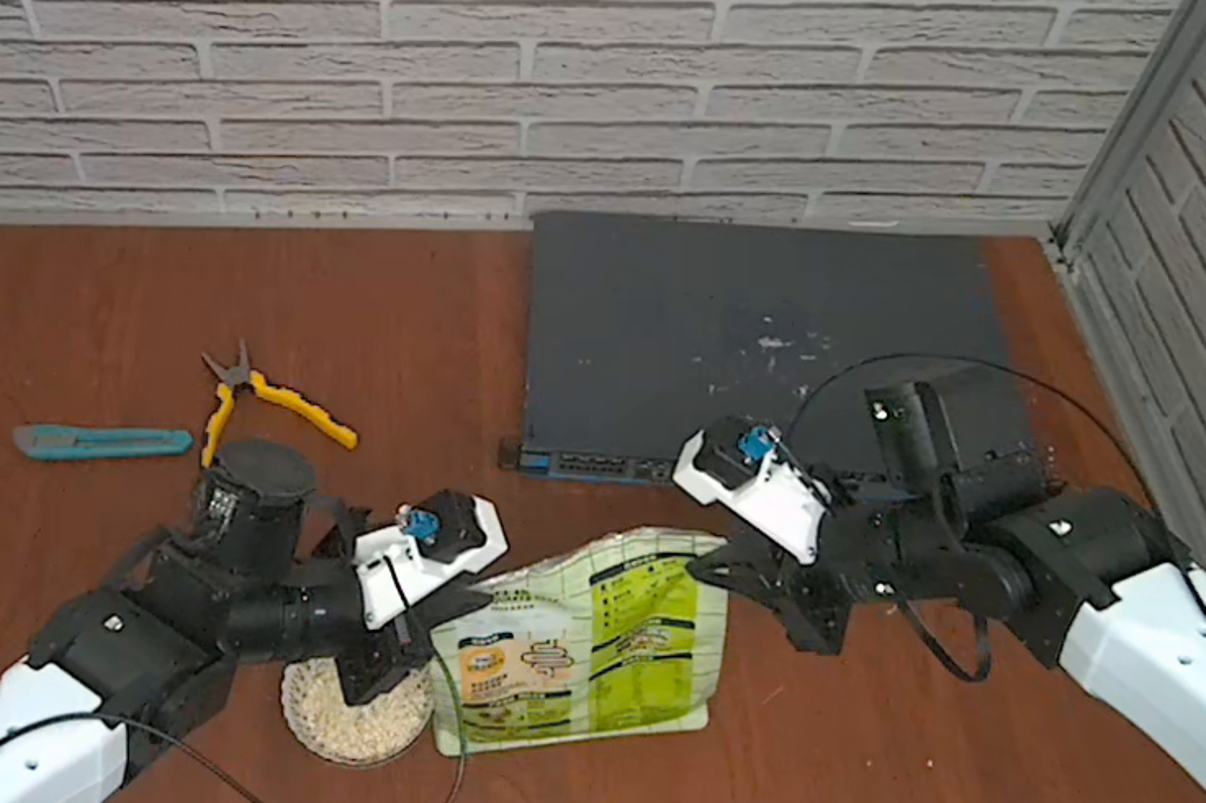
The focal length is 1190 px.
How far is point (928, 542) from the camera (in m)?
0.645
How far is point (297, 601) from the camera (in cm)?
65.5
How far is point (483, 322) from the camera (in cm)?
115.2
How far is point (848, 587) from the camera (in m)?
0.679
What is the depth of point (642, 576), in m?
0.773
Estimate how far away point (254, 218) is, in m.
1.268
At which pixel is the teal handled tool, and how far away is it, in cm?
(38, 442), 104.7 cm
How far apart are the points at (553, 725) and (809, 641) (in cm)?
22.2
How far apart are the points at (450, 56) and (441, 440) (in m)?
0.362
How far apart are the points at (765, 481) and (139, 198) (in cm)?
80.0
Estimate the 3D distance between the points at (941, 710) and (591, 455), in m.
0.337
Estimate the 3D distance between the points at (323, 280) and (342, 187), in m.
0.108
